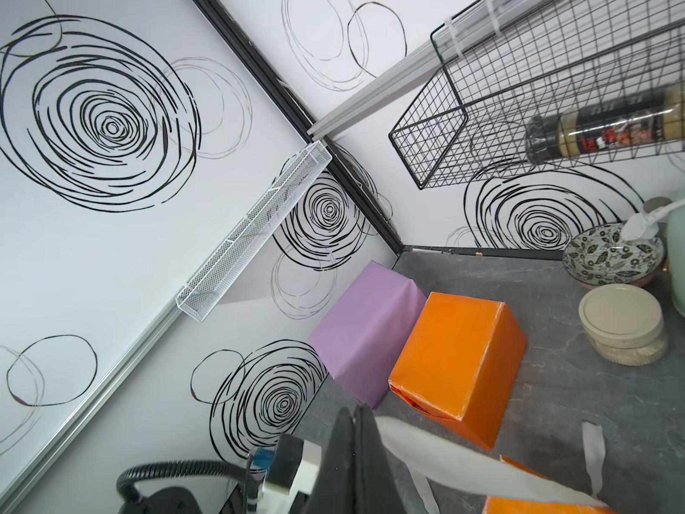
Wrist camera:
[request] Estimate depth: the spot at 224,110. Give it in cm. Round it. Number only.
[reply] 66
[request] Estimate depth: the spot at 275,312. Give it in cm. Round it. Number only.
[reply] 75
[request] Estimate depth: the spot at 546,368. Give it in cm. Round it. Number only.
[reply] 43
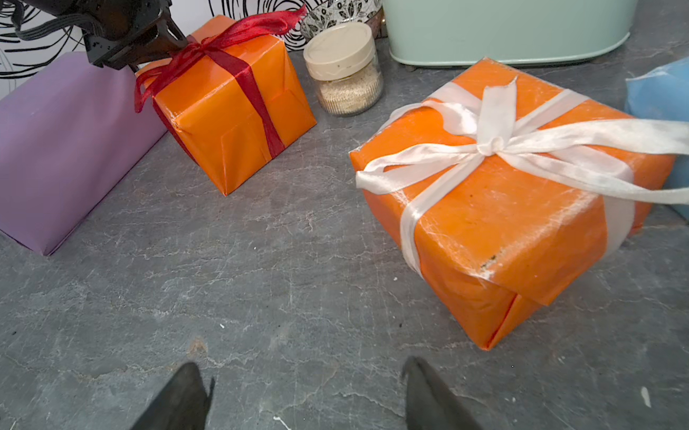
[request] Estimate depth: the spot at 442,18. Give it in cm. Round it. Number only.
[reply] 35
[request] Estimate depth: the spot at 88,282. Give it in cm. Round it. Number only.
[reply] 38
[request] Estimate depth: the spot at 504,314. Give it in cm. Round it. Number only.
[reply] 22
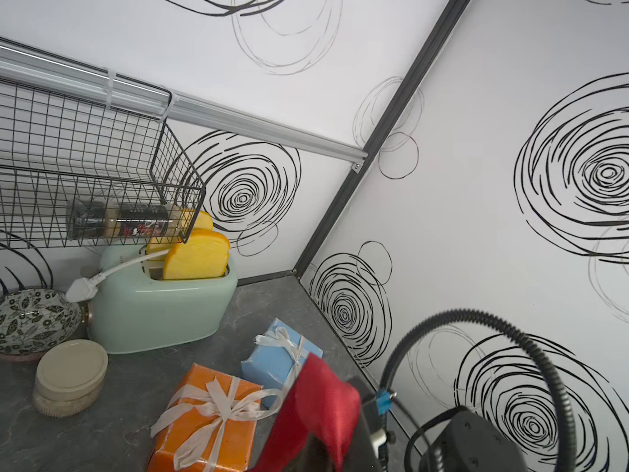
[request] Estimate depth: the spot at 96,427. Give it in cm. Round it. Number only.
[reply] 49
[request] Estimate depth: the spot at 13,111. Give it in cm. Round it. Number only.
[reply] 37
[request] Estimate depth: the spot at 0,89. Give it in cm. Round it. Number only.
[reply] 35
